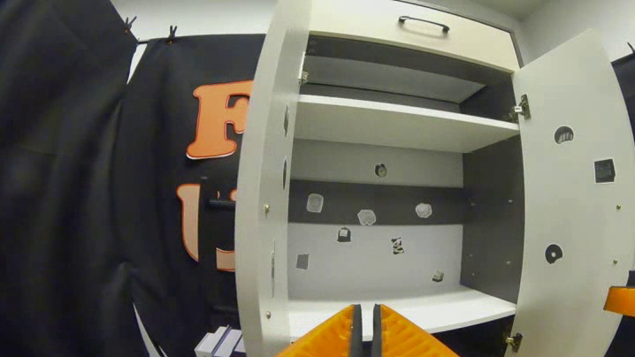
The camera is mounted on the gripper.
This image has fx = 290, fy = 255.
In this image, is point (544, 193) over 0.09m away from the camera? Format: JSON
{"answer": true}
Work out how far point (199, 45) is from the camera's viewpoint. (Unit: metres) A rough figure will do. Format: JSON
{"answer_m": 0.50}
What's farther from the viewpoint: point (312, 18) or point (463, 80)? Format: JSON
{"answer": "point (463, 80)"}
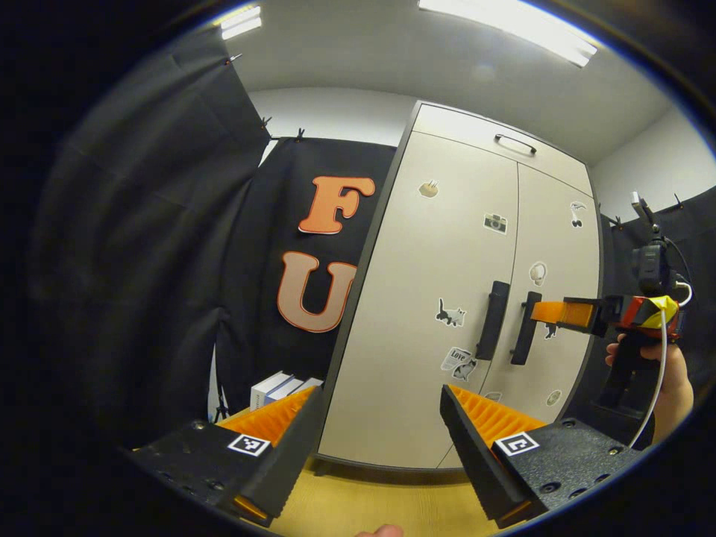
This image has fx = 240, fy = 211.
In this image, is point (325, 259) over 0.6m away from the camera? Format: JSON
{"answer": true}
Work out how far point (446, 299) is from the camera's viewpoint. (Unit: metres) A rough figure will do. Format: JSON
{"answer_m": 0.37}
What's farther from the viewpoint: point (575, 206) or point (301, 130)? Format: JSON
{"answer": "point (301, 130)"}
